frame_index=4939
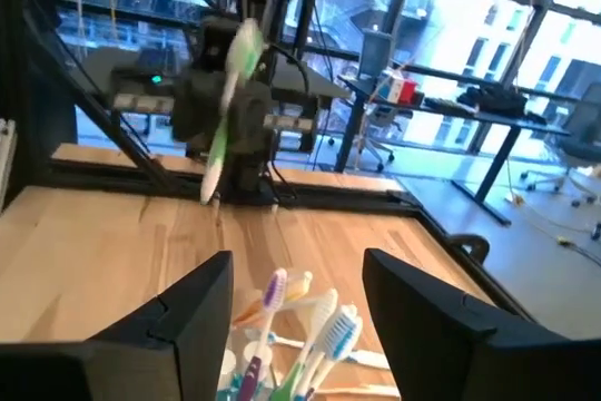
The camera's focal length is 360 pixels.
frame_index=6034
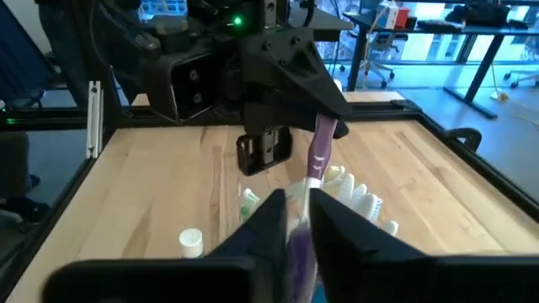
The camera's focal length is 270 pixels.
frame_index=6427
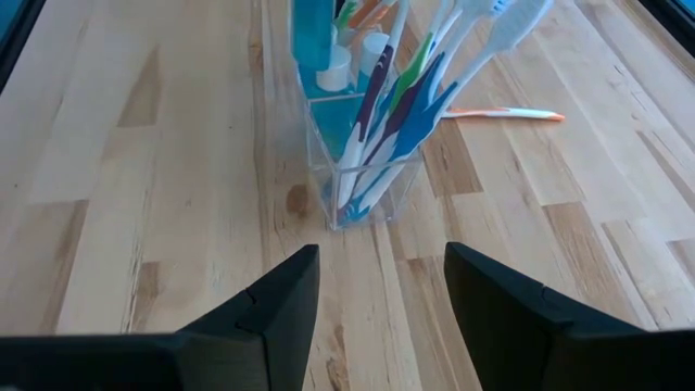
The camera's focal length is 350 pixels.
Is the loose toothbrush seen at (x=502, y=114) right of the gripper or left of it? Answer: right
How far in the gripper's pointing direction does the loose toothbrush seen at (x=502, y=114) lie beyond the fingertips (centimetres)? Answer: 24.6
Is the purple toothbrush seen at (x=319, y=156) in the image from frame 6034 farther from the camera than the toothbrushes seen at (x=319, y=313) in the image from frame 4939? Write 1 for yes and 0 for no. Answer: 0
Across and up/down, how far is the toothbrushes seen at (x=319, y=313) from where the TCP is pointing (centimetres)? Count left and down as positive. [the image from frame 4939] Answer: -2.4, 10.8
